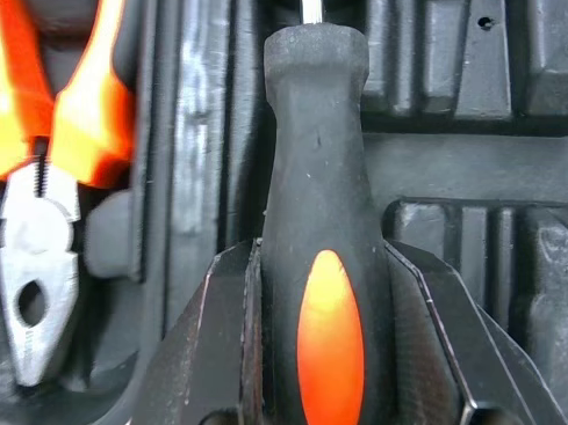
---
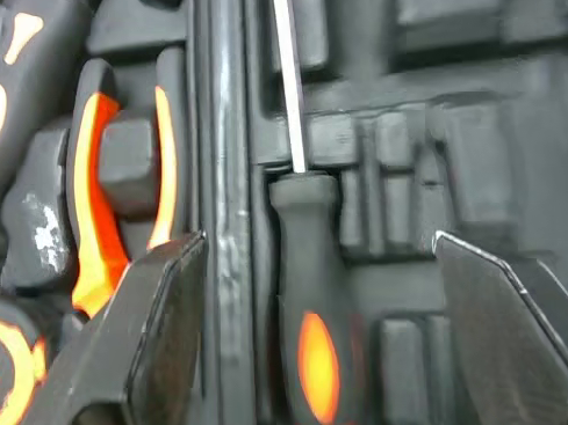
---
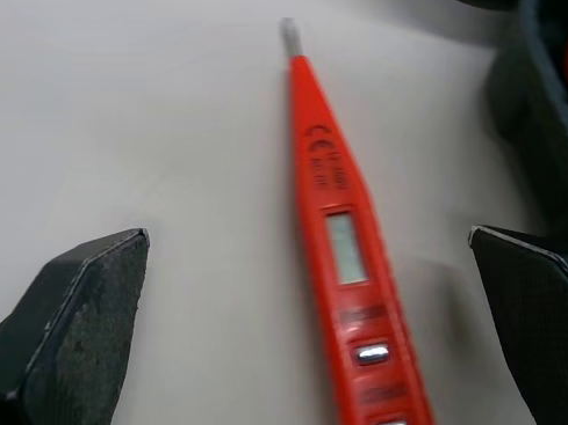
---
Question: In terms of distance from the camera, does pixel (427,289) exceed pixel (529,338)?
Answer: yes

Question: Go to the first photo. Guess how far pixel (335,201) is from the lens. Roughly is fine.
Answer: That's 79mm.

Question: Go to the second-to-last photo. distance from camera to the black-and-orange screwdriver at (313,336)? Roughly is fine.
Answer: I'd say 124mm.

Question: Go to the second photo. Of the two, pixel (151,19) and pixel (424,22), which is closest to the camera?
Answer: Pixel (424,22) is closest.

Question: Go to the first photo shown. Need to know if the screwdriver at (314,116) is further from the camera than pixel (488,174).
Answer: no

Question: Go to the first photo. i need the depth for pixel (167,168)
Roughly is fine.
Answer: Its depth is about 103mm.

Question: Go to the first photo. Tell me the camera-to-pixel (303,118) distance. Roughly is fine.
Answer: That's 85mm.

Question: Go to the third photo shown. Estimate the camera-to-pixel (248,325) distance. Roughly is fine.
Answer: The depth is 99mm.

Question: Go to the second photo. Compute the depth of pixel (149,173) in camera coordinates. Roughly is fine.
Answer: The depth is 146mm.

